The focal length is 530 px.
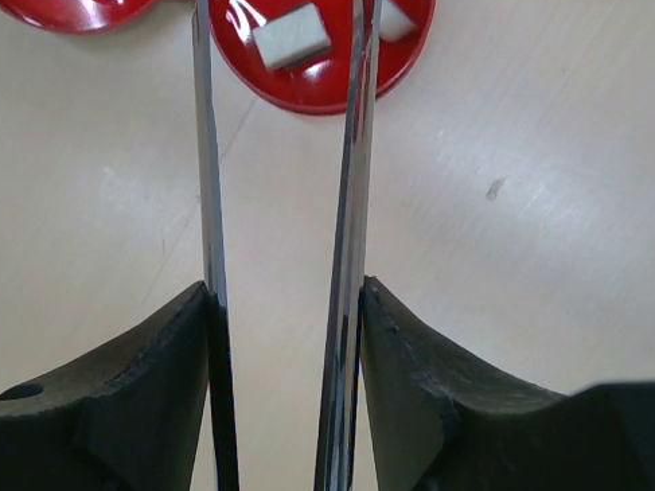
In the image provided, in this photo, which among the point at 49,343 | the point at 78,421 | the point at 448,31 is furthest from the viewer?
the point at 49,343

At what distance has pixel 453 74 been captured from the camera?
28.0 cm

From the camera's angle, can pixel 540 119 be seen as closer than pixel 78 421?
No

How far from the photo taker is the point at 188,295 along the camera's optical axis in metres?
0.128

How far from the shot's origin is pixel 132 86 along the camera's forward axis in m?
0.287

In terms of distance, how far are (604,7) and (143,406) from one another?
0.291 m

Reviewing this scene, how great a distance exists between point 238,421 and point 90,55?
0.231m

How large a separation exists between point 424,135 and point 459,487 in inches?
9.64

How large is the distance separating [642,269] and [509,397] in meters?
0.272

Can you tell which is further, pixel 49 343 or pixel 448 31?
pixel 49 343

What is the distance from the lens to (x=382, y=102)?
284mm

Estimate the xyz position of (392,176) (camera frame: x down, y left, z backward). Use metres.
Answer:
(-0.038, -0.035, -0.293)

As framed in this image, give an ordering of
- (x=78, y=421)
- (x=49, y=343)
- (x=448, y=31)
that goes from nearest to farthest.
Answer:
(x=78, y=421) < (x=448, y=31) < (x=49, y=343)

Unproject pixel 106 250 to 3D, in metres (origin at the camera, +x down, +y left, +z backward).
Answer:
(0.003, 0.130, -0.309)

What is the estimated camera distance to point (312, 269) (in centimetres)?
30.6

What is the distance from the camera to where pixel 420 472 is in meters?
0.074

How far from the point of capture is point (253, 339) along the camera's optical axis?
0.316m

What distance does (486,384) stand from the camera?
78 millimetres

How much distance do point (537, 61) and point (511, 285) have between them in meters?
0.121

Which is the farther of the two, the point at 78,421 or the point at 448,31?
the point at 448,31

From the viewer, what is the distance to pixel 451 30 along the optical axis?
27.5cm

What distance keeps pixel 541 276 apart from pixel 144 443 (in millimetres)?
261

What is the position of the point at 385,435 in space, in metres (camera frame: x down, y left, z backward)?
(0.037, -0.011, -0.106)
